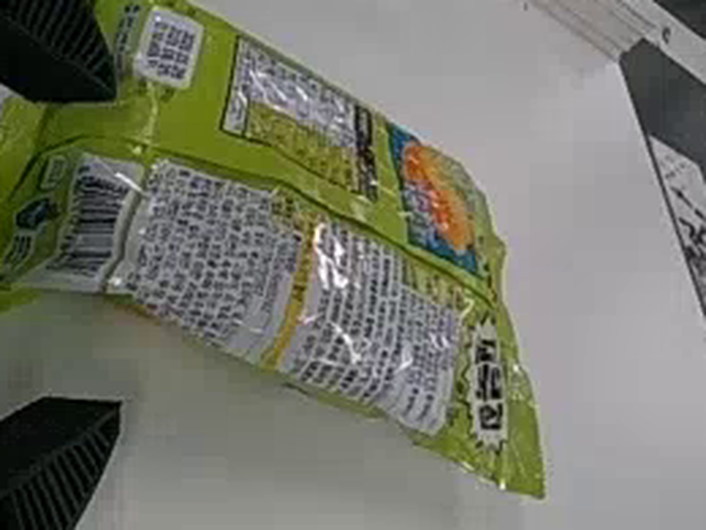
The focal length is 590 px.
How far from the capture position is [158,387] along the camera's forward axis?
206 millimetres

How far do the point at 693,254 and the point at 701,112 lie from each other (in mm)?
1240

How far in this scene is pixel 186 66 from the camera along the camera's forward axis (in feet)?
0.668

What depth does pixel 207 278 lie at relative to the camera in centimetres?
17.9

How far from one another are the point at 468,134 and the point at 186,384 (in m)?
0.262

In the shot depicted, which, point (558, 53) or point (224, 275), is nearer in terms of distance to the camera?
point (224, 275)

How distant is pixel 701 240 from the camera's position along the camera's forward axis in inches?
96.55

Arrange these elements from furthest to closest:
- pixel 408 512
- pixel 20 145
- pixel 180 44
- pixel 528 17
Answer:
1. pixel 528 17
2. pixel 408 512
3. pixel 180 44
4. pixel 20 145

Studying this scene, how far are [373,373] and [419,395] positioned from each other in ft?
0.069

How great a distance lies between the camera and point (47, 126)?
17.9 cm

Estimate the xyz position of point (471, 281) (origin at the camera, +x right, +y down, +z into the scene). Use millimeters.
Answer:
(48, 7, 245)

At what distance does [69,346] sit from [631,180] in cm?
45.8

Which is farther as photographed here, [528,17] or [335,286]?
[528,17]

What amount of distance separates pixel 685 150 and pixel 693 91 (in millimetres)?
704

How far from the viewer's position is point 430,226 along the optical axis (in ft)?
0.797

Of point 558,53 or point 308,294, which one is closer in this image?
point 308,294

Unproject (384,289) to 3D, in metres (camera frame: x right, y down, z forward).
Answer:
(0.011, 0.009, 0.212)

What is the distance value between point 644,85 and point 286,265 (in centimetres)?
313.6

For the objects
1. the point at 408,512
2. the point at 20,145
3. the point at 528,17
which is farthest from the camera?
the point at 528,17

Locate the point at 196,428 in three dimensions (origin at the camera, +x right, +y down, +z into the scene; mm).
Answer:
(-55, 57, 207)

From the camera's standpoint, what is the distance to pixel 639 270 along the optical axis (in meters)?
0.440

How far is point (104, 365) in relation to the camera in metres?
0.199

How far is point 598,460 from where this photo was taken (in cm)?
32.6
